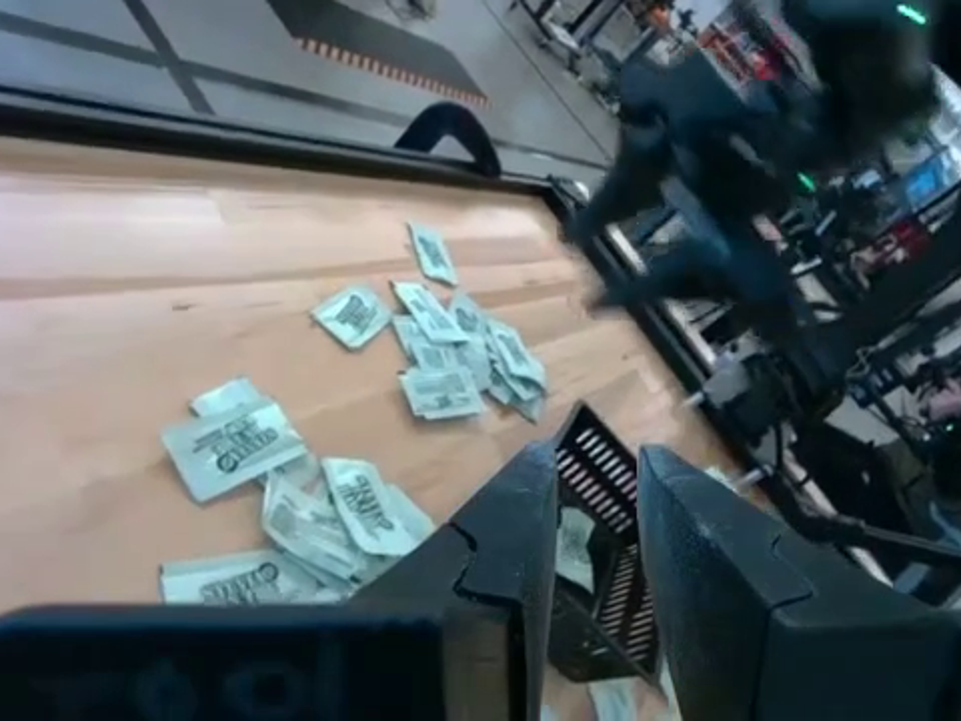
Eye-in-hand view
(1) What's the distance to the black basket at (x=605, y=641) from the camera position?
Solution: 32.3 centimeters
(2) which direction should the robot hand go, and how much, to face the black basket straight on
Solution: right 2.0 centimeters, down 18.4 centimeters
